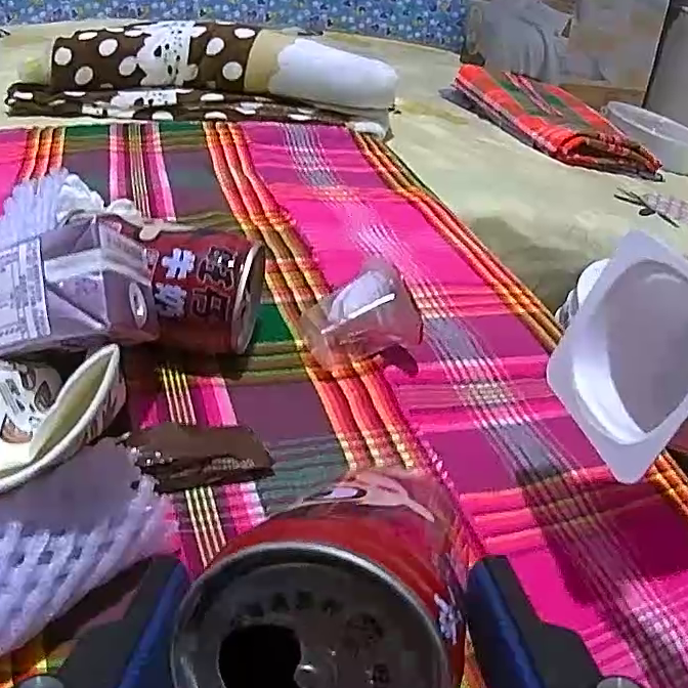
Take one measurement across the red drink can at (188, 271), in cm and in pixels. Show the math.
Physical span ≈ 4.8 cm
Opposite edges: (175, 347), (196, 228)
Span in the image = √((196 − 175)² + (347 − 228)²) = 121 px
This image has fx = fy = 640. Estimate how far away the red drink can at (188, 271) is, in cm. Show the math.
Depth = focal length × physical span / span in the image = 640 × 4.8 / 121 = 25.4 cm
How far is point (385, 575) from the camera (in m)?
0.09
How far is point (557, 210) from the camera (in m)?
0.69
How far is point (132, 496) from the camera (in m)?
0.17
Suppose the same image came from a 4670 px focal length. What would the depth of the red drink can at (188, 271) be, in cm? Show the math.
Depth = focal length × physical span / span in the image = 4670 × 4.8 / 121 = 185.3 cm
